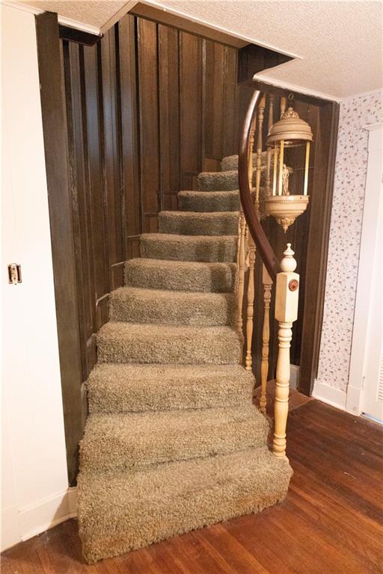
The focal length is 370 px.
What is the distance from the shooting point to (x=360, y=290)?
2.58 meters

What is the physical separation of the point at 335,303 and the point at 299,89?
1485 millimetres

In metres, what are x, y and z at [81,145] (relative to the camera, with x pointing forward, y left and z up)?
(1.95, 0.58, 0.74)

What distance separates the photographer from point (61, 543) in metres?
1.67

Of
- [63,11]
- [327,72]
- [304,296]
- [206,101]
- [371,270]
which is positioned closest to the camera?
[63,11]

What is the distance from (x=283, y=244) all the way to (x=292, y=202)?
100cm

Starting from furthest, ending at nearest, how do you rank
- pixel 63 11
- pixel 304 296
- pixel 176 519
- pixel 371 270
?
pixel 304 296 > pixel 371 270 > pixel 176 519 > pixel 63 11

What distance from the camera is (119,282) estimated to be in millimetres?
2697

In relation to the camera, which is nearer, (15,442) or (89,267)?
(15,442)

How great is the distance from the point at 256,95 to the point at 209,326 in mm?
1455

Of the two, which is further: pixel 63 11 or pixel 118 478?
pixel 118 478

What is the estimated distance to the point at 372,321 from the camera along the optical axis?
2570 millimetres

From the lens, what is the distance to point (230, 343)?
2.22 m

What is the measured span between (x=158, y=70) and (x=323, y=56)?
1.64 m

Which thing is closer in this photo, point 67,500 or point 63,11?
point 63,11

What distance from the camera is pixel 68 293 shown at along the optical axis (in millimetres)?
1658

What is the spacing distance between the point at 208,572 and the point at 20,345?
1.21 metres

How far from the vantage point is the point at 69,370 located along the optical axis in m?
1.74

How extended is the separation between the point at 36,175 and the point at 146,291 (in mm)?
1230

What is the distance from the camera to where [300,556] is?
1.59 m

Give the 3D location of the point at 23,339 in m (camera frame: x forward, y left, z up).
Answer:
(1.56, 0.70, -0.22)

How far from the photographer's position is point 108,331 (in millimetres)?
2250

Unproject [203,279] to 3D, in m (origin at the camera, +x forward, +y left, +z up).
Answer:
(2.58, -0.08, 0.05)
